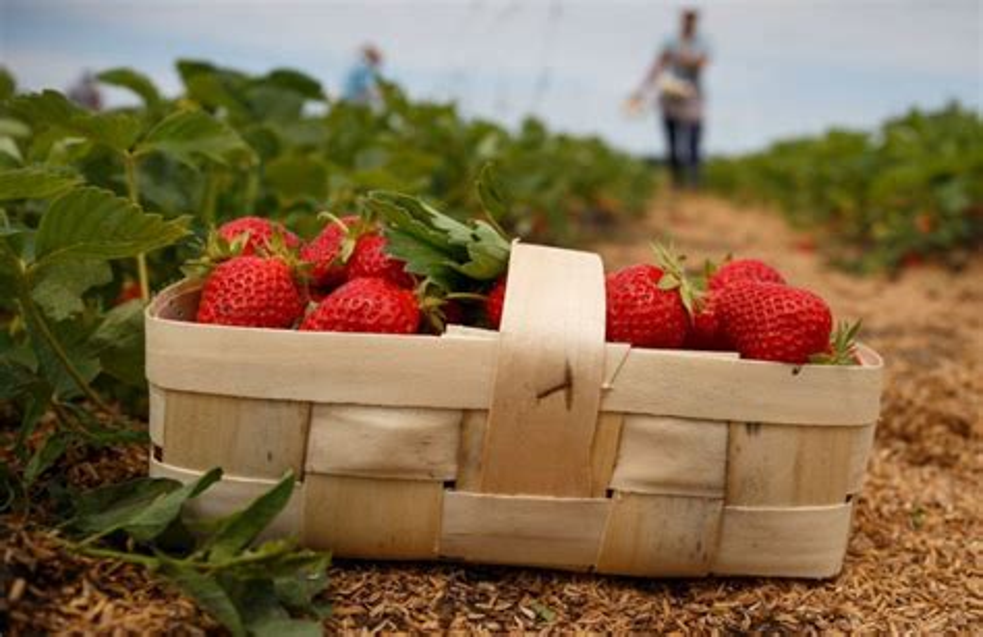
Operator: Before the grasp: does the basket handle near [546, 376] fit within a 6 centimetres grip aperture?
Robot: yes
Operator: Longest visible extent of the wooden slat near [478, 370]? Round it. Say it as you would aloud.
Robot: twenty-three centimetres
Operator: How long is the red strawberry near [366, 310] please? Round it. Say it as you would aloud.
Robot: four centimetres
